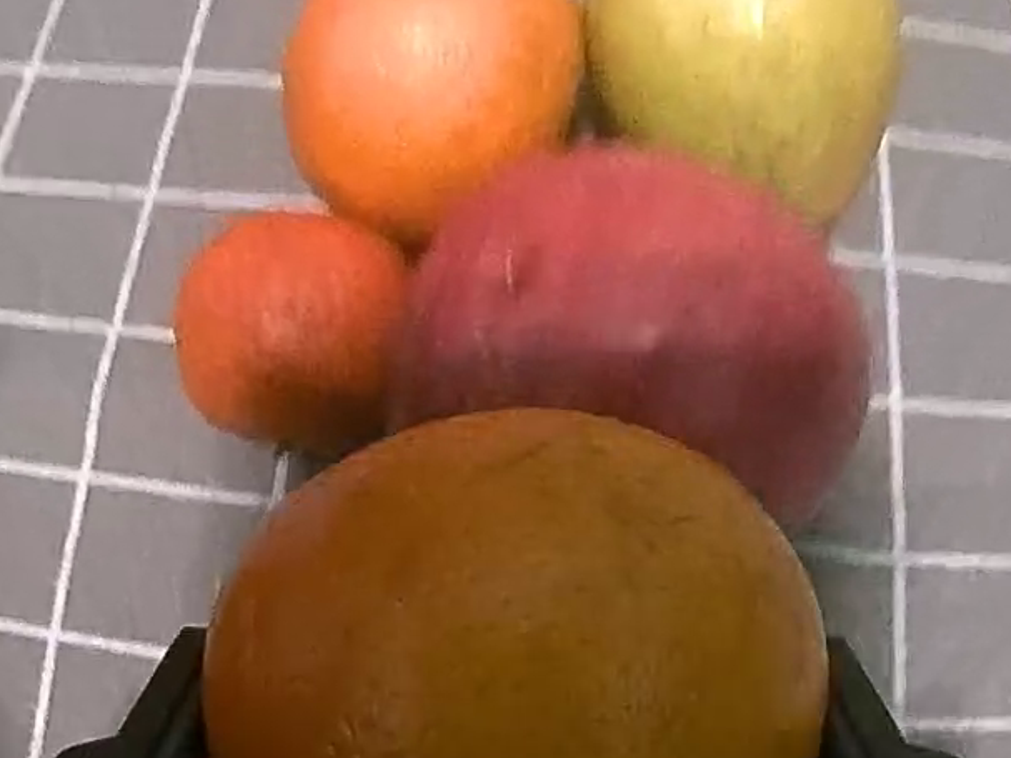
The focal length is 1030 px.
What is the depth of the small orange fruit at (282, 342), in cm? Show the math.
Real size ≈ 3.9 cm
Opposite edges: (265, 440), (305, 212)
Apparent size = sqrt((305 - 265)^2 + (440 - 212)^2) = 231 px
Distance = focal length * real size / apparent size = 1030 * 3.9 / 231 = 17.4 cm
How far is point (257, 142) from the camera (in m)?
0.220
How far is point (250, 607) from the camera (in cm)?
9.2
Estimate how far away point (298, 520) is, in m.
0.095
